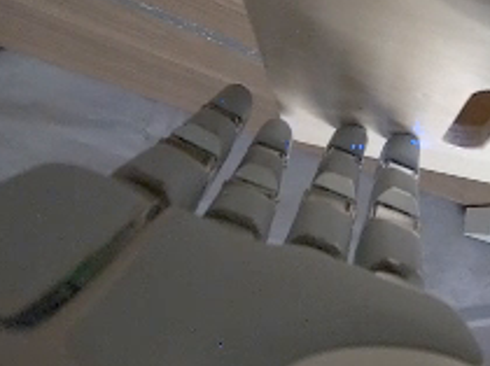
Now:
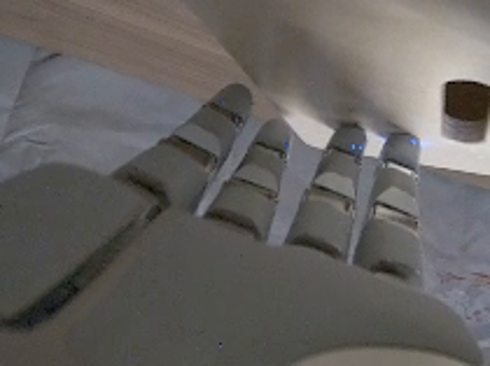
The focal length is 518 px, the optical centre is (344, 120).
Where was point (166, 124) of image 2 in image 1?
[115, 120]
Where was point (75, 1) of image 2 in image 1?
[18, 0]
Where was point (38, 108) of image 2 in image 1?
out of view
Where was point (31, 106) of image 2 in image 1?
out of view
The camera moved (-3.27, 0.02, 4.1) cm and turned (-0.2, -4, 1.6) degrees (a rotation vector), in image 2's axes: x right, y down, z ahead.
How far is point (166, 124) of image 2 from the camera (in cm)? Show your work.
Same point in image 1: (115, 120)
Lens distortion: small
With the camera's turn undone = (115, 120) rotated by (0.2, 4, -1.6) degrees = (157, 124)
Shift in x = 157 - 166 = -9 px, too small to triangulate
Depth by eye: about 62.6 cm
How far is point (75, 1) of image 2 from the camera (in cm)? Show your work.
Same point in image 1: (18, 0)
Lens distortion: small, but non-square pixels can throw off triangulation
Depth by eye: about 43.1 cm
